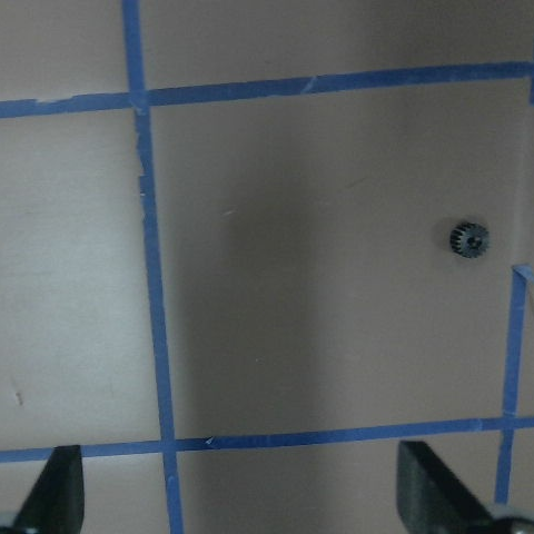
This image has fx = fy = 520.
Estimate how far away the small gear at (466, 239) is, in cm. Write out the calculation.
True size ≈ 2.4 cm
Opposite edges: (450, 239), (488, 239)
Size in pixels = 488 - 450 = 38 px
Depth = focal length × true size / size in pixels = 520 × 2.4 / 38 = 32.8 cm
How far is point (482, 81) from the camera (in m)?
0.314
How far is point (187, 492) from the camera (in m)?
0.385
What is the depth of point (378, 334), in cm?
35.4
